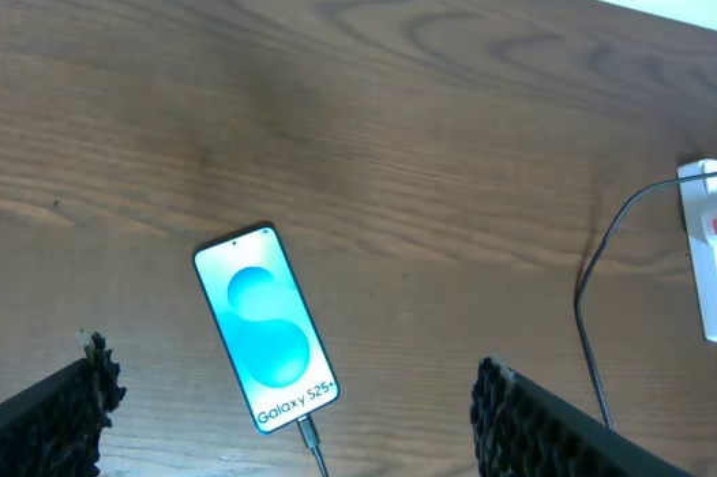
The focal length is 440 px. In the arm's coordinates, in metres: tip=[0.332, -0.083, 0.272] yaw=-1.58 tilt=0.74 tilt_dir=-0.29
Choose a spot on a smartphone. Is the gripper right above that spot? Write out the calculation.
Smartphone: at (273, 344)
Going straight down, the gripper lands at: (207, 354)
Gap right in the image ~ 0.053 m
Gap up in the image ~ 0.008 m
Image right, in the arm's axes = (cos(yaw), sin(yaw)) = (cos(-1.58), sin(-1.58)) = (-0.009, -1.000)
Image up, in the arm's axes = (-sin(yaw), cos(yaw)) = (1.000, -0.009)
Move = gap right * image right + gap up * image up = 0.053 * (-0.009, -1.000) + 0.008 * (1.000, -0.009) = (0.008, -0.053) m
New position = tip + move = (0.332, -0.083) + (0.008, -0.053) = (0.340, -0.136) m
Distance to move = sqrt(0.008**2 + (-0.053)**2) = 0.054 m
Lined up (within 0.02 m)? 0.054 >= 0.02, so no
